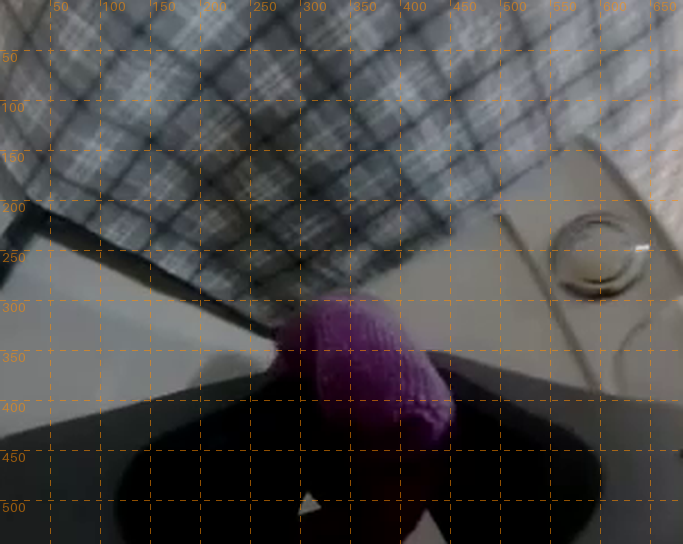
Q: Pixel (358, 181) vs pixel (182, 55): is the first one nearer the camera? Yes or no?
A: No
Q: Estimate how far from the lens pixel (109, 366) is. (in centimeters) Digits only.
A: 35.7
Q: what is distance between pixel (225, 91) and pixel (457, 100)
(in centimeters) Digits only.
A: 20.6
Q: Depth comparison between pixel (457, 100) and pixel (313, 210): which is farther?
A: pixel (313, 210)
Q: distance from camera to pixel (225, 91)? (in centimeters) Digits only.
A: 24.8
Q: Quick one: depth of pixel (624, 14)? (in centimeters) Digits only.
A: 20.3
